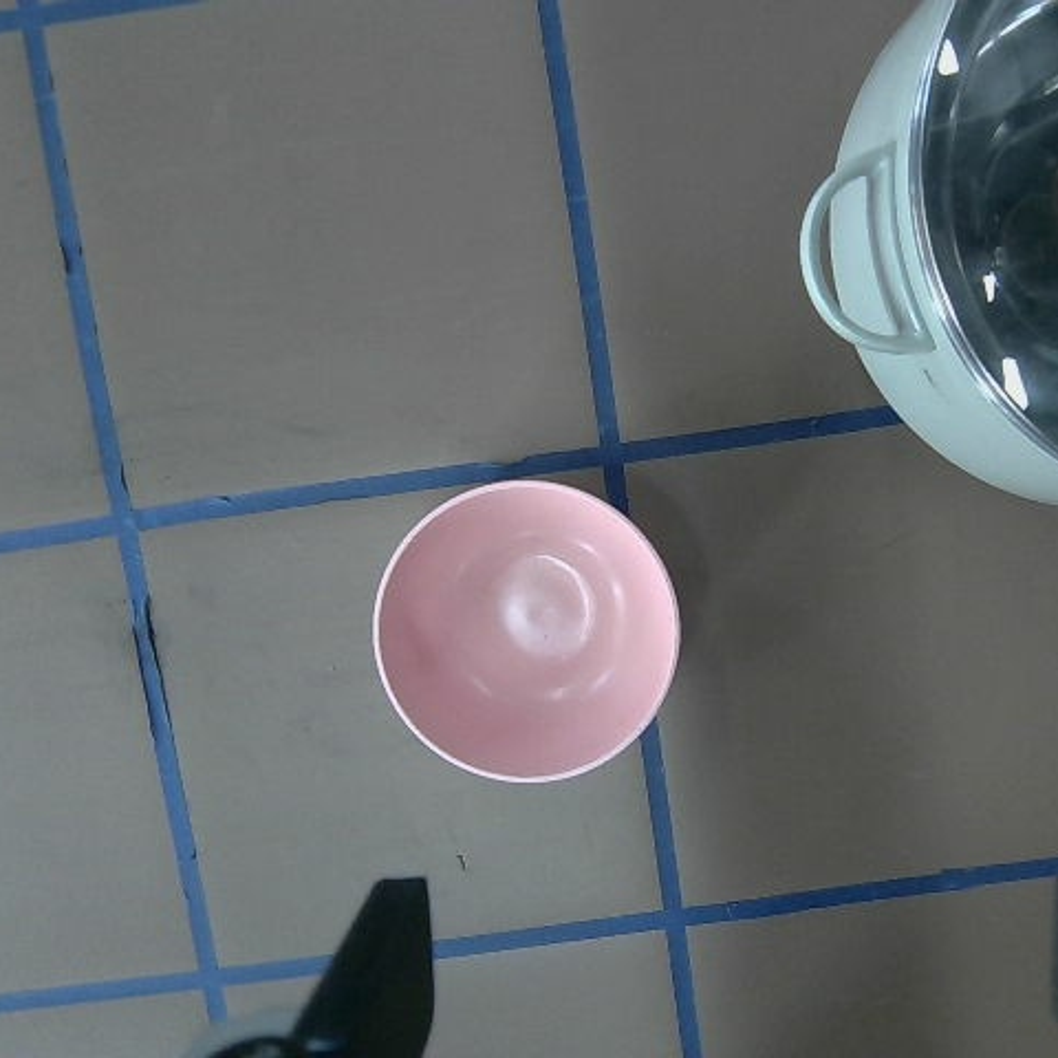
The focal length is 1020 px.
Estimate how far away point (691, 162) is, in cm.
47.9
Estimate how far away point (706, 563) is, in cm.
49.9
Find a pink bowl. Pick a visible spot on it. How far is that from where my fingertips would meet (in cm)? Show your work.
Where the fingertips would meet: at (735, 898), depth ≈ 16.0 cm
Pink bowl: at (525, 627), depth ≈ 49.6 cm
Forward = object depth - fingertip depth = 49.6 - 16.0 = 33.6 cm
Right of the fingertips ≈ -7.7 cm
Down from the fingertips ≈ -1.0 cm
Total distance = √(forward² + right² + down²) = √(33.6² + (-7.7)² + (-1.0)²) = 34.5 cm
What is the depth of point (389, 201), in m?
0.48
